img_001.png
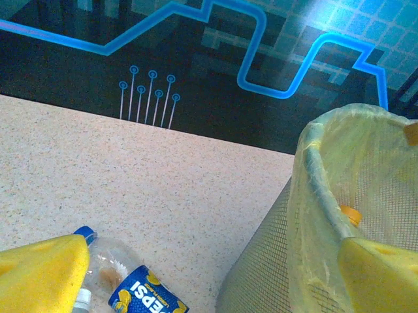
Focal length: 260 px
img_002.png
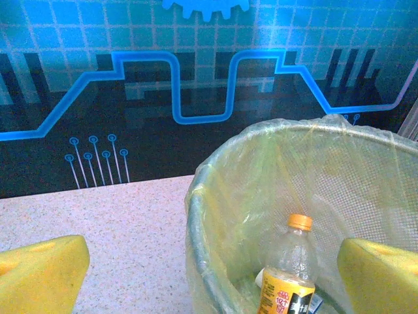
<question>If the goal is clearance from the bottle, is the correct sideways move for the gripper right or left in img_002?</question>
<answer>Left.</answer>
